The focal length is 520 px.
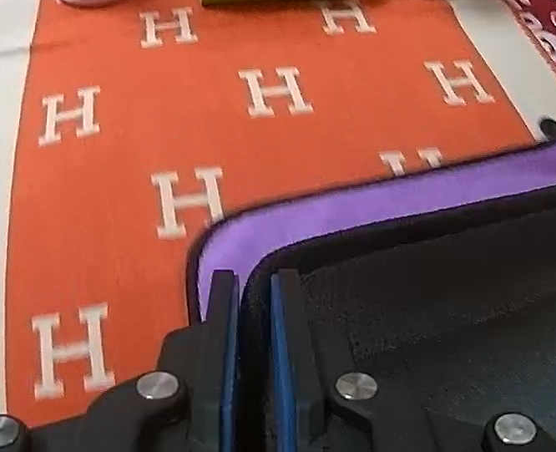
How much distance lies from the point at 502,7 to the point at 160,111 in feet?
1.141

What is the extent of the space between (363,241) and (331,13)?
1.020 feet

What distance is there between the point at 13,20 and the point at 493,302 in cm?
44.5

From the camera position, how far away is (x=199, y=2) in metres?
0.416

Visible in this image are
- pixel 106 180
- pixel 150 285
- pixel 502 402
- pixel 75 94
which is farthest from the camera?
pixel 75 94

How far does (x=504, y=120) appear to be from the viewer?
14.30 inches

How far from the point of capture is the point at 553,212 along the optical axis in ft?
0.608

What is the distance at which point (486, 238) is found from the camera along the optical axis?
175 mm

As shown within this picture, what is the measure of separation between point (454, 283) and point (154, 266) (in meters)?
0.177

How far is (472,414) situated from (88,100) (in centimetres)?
32.1

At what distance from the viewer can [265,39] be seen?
1.293 feet

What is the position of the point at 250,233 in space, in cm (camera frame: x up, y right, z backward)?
(-0.4, -1.6, -29.8)

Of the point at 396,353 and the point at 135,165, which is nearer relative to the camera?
the point at 396,353

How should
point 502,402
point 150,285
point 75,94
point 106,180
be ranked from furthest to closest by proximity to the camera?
point 75,94 > point 106,180 > point 150,285 > point 502,402

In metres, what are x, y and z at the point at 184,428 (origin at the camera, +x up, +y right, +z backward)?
(-0.032, -0.014, -0.076)

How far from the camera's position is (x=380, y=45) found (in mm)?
398

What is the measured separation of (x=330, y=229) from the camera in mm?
301

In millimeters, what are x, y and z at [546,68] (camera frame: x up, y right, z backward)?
(132, 244, -401)

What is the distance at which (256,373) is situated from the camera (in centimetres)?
11.5

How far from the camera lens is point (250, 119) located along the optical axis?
0.349 m

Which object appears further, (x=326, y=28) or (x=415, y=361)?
(x=326, y=28)

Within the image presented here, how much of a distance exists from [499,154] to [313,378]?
11.80 inches

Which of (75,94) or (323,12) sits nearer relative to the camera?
(75,94)
